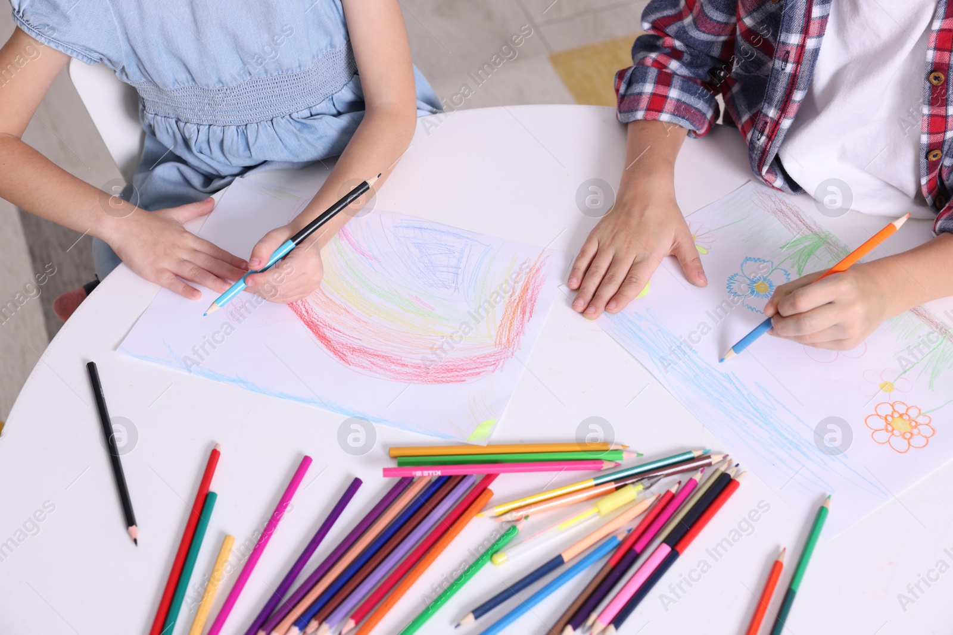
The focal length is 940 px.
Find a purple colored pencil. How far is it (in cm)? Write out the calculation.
Location: (400, 552)
Edges: (328, 625), (475, 476)
Apparent span = √((475 − 328)² + (625 − 476)²) = 209 px
Physical span ≈ 14.5 cm
Distance = focal length × physical span ÷ apparent span = 940 × 14.5 ÷ 209 = 65.2 cm
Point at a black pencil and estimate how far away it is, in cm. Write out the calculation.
Location: (112, 453)
Edges: (90, 362), (137, 544)
Apparent span = √((137 − 90)² + (544 − 362)²) = 188 px
Physical span ≈ 14.2 cm
Distance = focal length × physical span ÷ apparent span = 940 × 14.2 ÷ 188 = 71.0 cm
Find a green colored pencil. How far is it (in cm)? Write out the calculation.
Location: (508, 457)
Edges: (398, 463), (630, 455)
Apparent span = √((630 − 398)² + (463 − 455)²) = 232 px
Physical span ≈ 17.0 cm
Distance = focal length × physical span ÷ apparent span = 940 × 17.0 ÷ 232 = 68.9 cm
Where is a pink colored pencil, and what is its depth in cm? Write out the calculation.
Location: (500, 468)
Edges: (384, 472), (617, 463)
Apparent span = √((617 − 384)² + (472 − 463)²) = 233 px
Physical span ≈ 16.9 cm
Distance = focal length × physical span ÷ apparent span = 940 × 16.9 ÷ 233 = 68.2 cm
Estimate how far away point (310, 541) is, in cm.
66.3
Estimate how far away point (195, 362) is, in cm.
74.9
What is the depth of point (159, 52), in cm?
87.3
